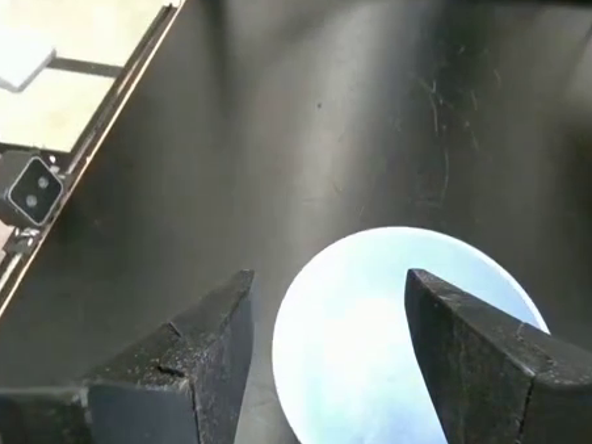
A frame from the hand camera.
**Operator question: how far should I jog the arm left/right and up/down to center on the white bowl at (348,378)?**
Right 0.8 inches / down 5.5 inches.

